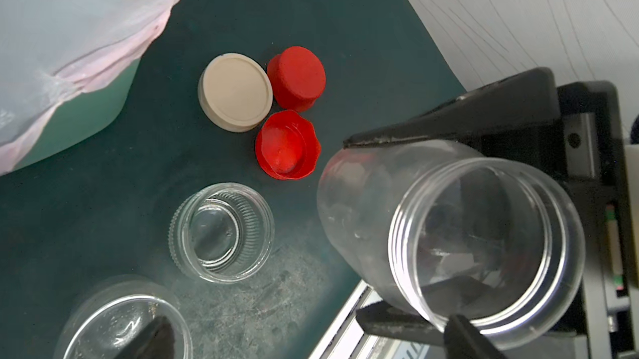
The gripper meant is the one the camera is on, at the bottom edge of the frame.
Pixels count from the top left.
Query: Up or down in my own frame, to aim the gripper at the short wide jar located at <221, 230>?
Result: down
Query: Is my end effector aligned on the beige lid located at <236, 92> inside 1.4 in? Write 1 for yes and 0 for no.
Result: 0
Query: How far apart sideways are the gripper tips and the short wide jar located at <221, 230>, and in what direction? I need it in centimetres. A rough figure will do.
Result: left: 9 cm
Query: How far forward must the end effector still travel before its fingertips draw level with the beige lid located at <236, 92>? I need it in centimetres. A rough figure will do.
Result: 28 cm
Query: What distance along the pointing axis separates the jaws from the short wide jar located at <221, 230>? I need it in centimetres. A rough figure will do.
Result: 20 cm
